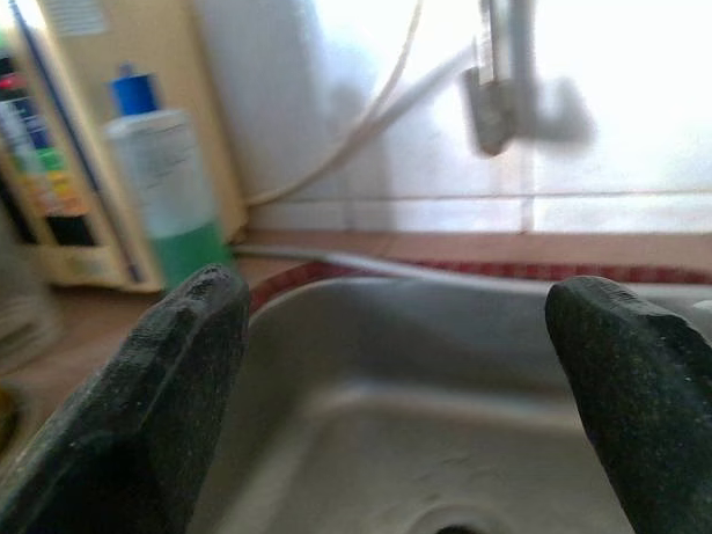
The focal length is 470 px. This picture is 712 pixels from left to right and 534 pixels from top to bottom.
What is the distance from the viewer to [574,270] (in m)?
0.382

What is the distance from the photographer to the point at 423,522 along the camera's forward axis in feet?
1.250

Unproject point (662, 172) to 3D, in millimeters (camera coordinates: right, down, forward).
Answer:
(261, -81, 389)

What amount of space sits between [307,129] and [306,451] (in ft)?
1.065

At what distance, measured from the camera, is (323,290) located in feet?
1.481

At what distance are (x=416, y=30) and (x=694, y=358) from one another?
1.328ft

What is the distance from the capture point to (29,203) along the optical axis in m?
0.418

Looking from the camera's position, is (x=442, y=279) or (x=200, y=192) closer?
(x=200, y=192)

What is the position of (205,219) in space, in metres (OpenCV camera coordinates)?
(-0.121, -0.038, 0.374)

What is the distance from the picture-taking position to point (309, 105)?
0.472m

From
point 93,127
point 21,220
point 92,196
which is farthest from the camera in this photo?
point 21,220

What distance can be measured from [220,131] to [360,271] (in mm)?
218

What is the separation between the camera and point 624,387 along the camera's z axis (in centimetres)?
7.4

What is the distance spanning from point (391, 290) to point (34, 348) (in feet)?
1.010

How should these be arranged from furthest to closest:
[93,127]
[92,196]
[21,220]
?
[21,220] > [92,196] > [93,127]

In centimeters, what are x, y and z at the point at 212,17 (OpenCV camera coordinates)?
(-14.6, -25.3, 46.6)

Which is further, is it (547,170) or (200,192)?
(547,170)

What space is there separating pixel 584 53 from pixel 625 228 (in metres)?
0.159

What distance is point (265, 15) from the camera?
1.464ft

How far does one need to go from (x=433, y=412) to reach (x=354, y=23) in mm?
379

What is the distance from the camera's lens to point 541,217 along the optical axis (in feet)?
1.450

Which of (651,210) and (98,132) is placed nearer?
(98,132)

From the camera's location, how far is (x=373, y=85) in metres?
0.439
